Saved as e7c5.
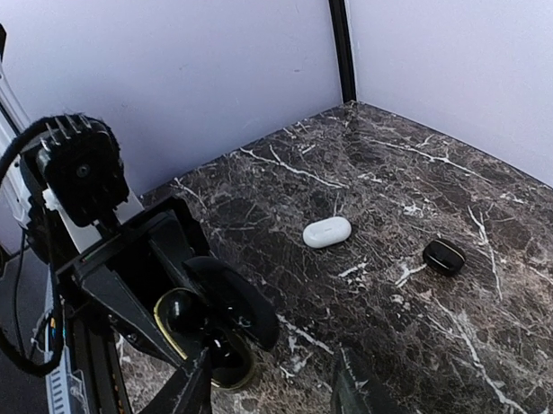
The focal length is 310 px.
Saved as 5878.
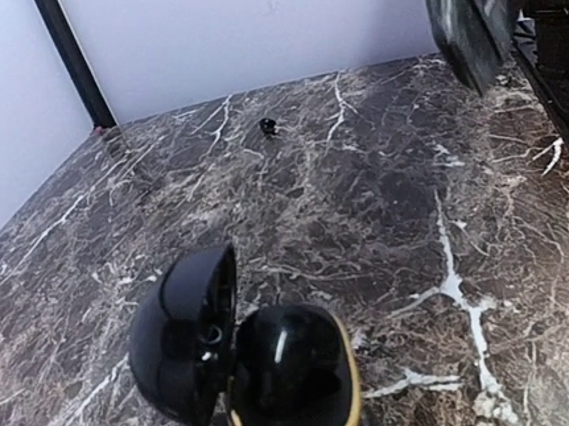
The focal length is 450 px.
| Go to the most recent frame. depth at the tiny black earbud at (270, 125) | 21 inches |
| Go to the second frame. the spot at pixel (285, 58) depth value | 28 inches |
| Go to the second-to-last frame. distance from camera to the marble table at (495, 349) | 10 inches |
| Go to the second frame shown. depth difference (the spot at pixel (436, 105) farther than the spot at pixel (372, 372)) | 8 inches |
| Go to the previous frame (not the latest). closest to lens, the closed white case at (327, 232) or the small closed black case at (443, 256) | the small closed black case |
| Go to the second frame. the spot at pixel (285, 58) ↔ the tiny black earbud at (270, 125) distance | 9 inches |
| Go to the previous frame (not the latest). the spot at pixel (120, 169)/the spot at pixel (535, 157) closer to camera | the spot at pixel (120, 169) |
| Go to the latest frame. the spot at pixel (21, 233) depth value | 21 inches |
